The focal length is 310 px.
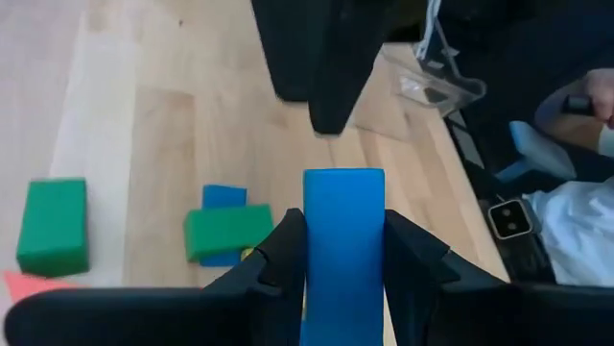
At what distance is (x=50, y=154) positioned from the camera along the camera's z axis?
0.692ft

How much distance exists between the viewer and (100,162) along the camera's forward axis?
224mm

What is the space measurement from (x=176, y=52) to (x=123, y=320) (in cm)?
31.9

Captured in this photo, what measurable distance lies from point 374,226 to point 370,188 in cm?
1.1

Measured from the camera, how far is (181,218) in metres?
0.234

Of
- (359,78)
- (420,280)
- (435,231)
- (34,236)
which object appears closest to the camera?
(420,280)

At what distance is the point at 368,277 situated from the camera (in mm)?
93

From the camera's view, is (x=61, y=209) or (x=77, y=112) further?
(x=77, y=112)

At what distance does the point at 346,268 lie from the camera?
0.093 metres

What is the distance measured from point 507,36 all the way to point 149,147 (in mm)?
814

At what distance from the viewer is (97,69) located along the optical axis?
0.255 m

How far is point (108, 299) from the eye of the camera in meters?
0.035

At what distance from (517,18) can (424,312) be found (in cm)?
84.8

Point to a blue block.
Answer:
[342, 239]

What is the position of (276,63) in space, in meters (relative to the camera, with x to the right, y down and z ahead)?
(-0.009, -0.032, 0.088)

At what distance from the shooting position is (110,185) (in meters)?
0.221

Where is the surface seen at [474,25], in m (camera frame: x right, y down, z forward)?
(0.375, -0.341, 0.700)

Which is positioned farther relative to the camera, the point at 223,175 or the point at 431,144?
the point at 431,144
